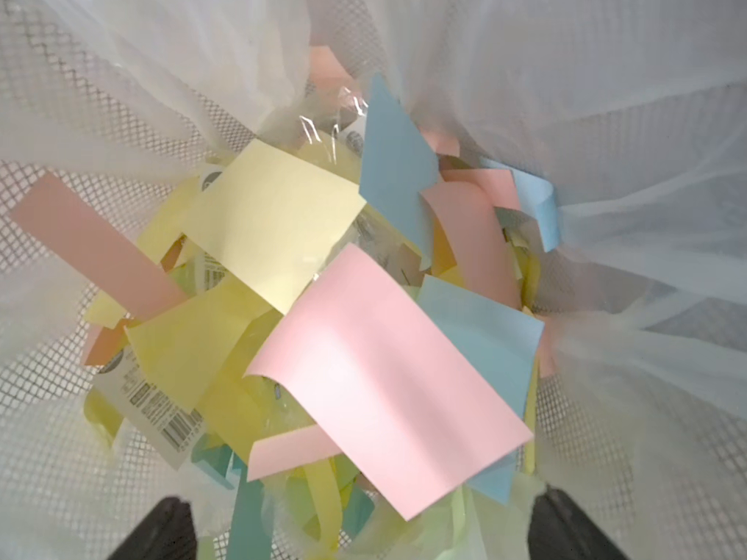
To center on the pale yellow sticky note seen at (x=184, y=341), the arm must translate left.
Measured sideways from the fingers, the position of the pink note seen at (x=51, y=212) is 9.7 cm to the left.
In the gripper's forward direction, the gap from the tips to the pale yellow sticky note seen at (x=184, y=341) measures 8.0 cm.
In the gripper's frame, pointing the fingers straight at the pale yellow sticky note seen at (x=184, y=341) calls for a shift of 6.3 cm to the left and 2.2 cm down.
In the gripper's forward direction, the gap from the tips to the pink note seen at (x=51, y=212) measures 7.8 cm.
